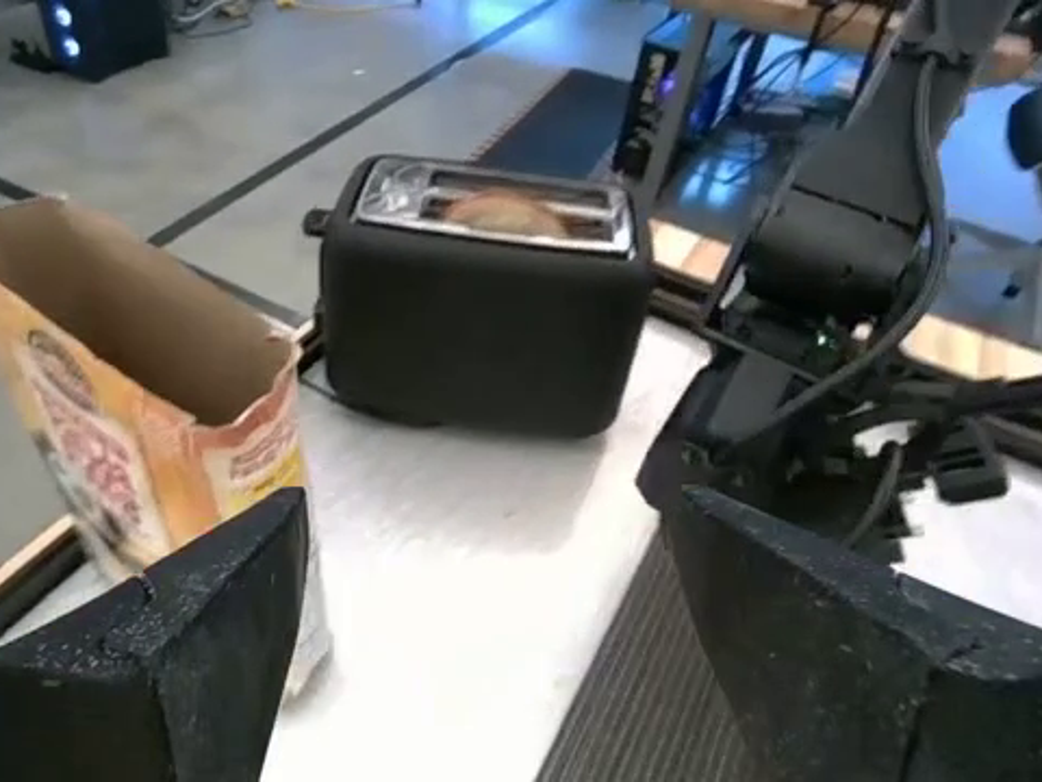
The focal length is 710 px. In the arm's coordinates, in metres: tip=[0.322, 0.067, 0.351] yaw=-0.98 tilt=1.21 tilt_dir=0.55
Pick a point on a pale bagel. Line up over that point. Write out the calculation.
Pale bagel: pixel (487, 209)
Where the gripper would land: below the picture
Offset right in the picture: about 0.045 m
Offset up in the picture: about 0.394 m
Picture right, in the arm's axes = (cos(yaw), sin(yaw)) = (cos(-0.98), sin(-0.98)) = (0.557, -0.830)
Picture up, in the arm's axes = (-sin(yaw), cos(yaw)) = (0.830, 0.557)
Move = offset right * picture right + offset up * picture up = 0.045 * (0.557, -0.830) + 0.394 * (0.830, 0.557) = (0.352, 0.182) m
Goal = tip + move = (0.322, 0.067) + (0.352, 0.182) = (0.674, 0.249) m
Length of the move = sqrt(0.352^2 + 0.182^2) = 0.396 m
Already lined up (within 0.02 m)? 0.396 >= 0.02, so no
